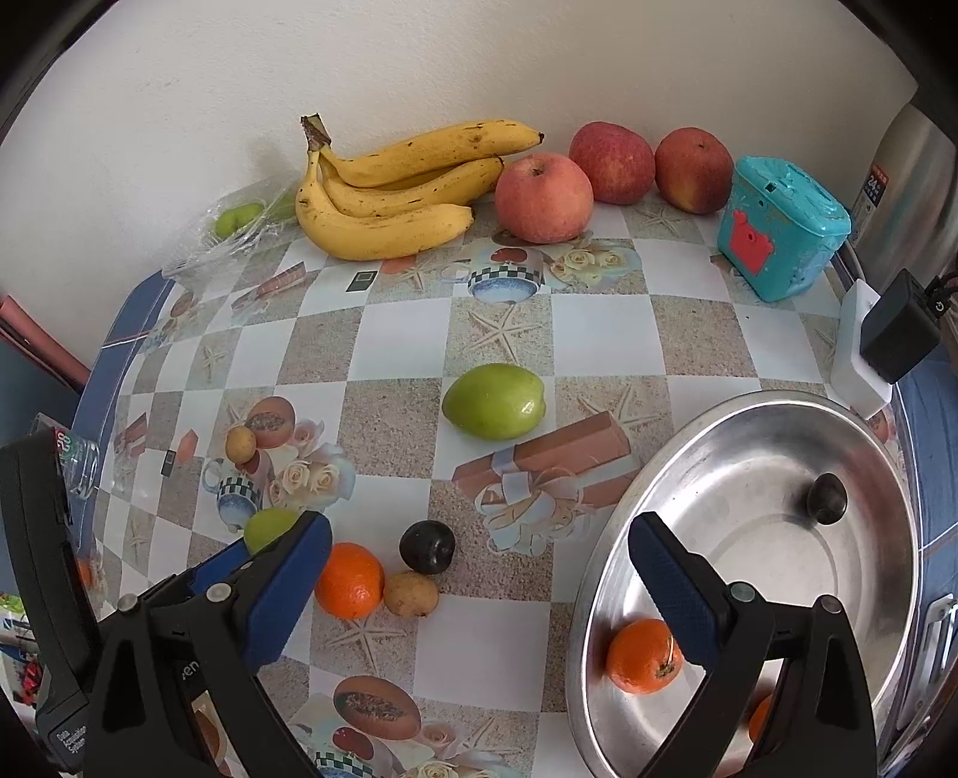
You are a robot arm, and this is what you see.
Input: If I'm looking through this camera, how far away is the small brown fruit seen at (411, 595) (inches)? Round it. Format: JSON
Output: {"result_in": 6}
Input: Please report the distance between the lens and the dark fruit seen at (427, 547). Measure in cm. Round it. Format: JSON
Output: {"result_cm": 16}
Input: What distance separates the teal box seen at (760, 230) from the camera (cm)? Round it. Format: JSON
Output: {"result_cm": 17}
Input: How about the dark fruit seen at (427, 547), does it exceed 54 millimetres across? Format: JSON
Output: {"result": false}
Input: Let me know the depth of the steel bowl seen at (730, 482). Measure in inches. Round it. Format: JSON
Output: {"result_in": 6}
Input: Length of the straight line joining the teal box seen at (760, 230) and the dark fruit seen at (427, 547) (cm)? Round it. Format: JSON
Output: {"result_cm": 28}
